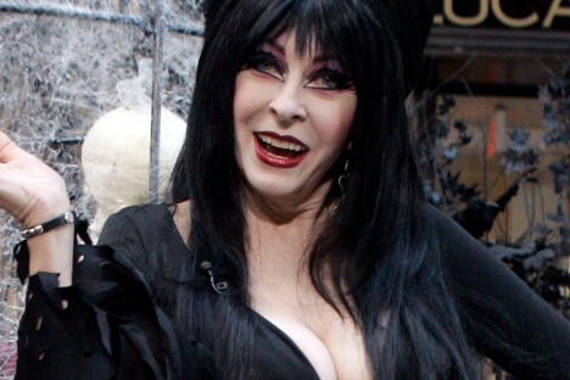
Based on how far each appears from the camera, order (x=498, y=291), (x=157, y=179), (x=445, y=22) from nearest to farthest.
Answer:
1. (x=498, y=291)
2. (x=157, y=179)
3. (x=445, y=22)

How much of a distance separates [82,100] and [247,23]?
119 cm

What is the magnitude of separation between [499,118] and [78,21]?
16.3ft

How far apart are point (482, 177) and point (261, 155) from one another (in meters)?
3.34

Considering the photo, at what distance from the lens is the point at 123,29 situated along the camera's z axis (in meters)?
3.15

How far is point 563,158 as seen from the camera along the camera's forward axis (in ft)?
15.6

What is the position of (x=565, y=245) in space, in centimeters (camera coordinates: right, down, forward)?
(88, 17, 464)

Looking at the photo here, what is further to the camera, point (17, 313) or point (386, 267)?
point (17, 313)

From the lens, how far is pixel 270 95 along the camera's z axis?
6.60 feet

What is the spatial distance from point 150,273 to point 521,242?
2595mm

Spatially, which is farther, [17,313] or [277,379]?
[17,313]

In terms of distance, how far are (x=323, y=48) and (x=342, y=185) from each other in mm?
241

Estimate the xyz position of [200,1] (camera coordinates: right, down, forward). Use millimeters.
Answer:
(-187, -417, 3300)

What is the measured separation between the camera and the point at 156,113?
2.97 metres

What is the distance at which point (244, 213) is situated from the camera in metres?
2.11

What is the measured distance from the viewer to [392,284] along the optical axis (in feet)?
6.98

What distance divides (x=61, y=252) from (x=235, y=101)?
0.42 m

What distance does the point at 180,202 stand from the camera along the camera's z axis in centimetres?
213

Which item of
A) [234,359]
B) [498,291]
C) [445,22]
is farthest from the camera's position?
[445,22]

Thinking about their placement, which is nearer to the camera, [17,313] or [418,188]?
[418,188]

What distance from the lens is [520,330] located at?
89.9 inches

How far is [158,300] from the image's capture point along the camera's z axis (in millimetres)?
1975

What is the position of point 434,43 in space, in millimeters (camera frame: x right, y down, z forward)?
(868, -854, 8649)
